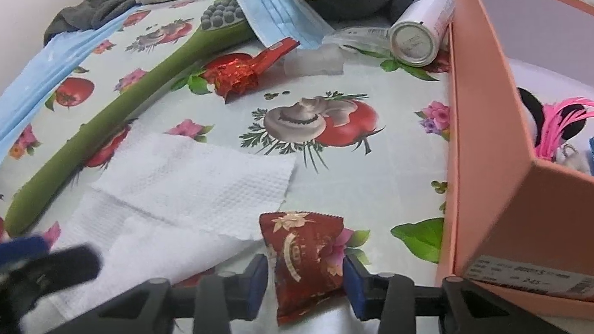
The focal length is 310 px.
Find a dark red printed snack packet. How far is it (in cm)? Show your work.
Location: (298, 239)
Edges: (299, 212), (316, 305)
Apparent span = sqrt((316 - 299)^2 + (305 - 212)^2) = 95 px
True span: about 4.9 cm
Depth = focal length * true span / apparent span = 310 * 4.9 / 95 = 16.0 cm
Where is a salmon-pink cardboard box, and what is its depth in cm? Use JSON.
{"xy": [527, 222], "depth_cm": 9.5}
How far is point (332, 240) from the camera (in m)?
0.155
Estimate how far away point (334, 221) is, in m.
0.166
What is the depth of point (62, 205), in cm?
24.6
